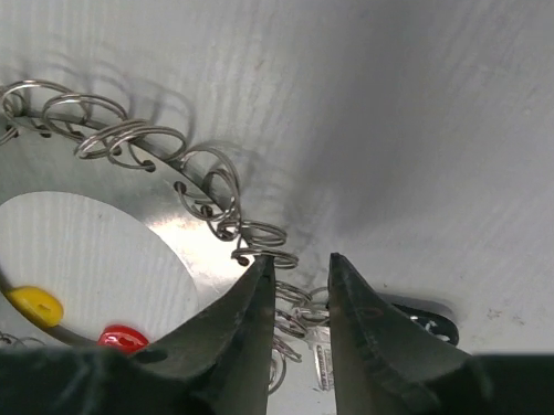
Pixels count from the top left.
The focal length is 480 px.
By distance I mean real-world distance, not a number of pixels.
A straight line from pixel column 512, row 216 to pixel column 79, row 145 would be 137 mm long.
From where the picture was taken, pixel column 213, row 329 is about 88 mm away.
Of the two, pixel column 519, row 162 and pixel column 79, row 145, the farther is pixel column 79, row 145.
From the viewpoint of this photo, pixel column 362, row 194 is 147 mm away.
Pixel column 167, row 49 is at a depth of 132 mm.
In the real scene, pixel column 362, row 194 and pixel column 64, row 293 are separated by 132 mm, point to point.
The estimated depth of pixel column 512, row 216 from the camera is 141 mm.
